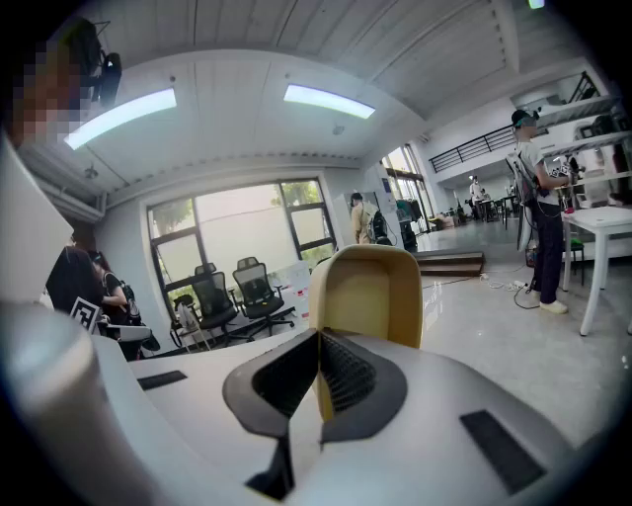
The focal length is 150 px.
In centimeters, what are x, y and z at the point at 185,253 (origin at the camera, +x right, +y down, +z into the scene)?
(-224.6, 0.0, 196.0)

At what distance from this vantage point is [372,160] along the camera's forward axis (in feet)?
9.813

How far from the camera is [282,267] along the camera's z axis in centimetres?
273.1

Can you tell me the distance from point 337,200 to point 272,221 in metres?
1.294

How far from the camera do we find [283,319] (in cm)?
220.8

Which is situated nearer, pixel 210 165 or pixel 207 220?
pixel 210 165

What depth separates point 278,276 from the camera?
2688 millimetres

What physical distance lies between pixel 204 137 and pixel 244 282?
2.047 metres

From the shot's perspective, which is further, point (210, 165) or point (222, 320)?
point (210, 165)

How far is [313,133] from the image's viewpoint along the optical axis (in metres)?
2.024

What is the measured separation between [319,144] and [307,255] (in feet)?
6.913

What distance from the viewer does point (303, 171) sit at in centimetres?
268.9

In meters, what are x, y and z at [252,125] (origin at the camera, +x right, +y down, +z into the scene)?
(-0.904, -1.669, 1.489)

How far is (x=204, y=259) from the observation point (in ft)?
6.902

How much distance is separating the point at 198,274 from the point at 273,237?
1369mm

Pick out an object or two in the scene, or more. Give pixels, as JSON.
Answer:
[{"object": "container", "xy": [367, 294]}]

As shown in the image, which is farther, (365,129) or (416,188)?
(416,188)

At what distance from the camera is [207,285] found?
181.5 cm
